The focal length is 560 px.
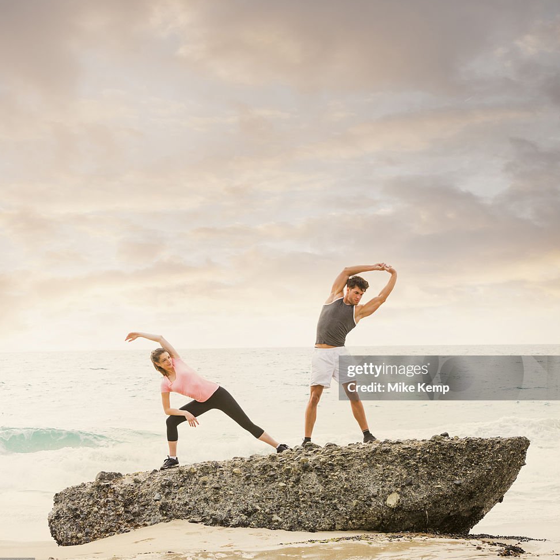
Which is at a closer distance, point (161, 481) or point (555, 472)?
point (161, 481)

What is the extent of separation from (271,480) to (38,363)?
3905cm

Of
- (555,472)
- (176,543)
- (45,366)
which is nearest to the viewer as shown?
(176,543)

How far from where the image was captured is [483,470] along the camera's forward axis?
5.64 metres

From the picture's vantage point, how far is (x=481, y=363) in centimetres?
4238

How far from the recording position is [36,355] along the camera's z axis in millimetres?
45576

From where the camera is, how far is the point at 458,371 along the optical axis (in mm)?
32637

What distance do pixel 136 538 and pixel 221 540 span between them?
3.13ft

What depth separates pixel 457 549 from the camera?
443 centimetres

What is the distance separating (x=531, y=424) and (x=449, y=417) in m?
5.11

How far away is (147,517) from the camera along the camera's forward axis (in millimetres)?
5836

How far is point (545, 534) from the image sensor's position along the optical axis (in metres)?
7.77

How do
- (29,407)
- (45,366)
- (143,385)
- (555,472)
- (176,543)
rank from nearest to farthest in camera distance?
(176,543), (555,472), (29,407), (143,385), (45,366)

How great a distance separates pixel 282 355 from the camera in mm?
46471

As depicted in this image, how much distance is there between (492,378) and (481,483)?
36.4 m

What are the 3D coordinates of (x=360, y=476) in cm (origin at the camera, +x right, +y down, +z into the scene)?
(82, 201, 566)

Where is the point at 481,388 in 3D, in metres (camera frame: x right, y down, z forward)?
(12.24, 6.57, 33.70)

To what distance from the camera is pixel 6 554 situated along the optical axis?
20.2 ft

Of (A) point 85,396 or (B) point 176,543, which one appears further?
(A) point 85,396

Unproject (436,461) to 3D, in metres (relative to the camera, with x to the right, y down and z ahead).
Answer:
(1.60, 1.86, 5.68)

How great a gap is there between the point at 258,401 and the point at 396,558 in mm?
24423

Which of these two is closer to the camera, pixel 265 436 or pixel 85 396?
pixel 265 436

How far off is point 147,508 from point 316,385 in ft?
7.56
